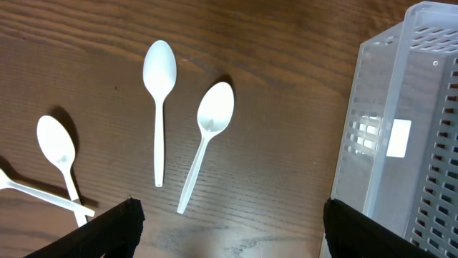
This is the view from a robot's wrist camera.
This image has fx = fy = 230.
Input: Distance the end effector must still advance to draw even with the white spoon at pixel (54, 140) (cm)? Leave out the unit.
Output: 15.8
Input: sideways offset the white spoon at pixel (54, 140) vs gripper
In cm, please. Leave out the unit. Use signs: + is right.
Output: -20.0
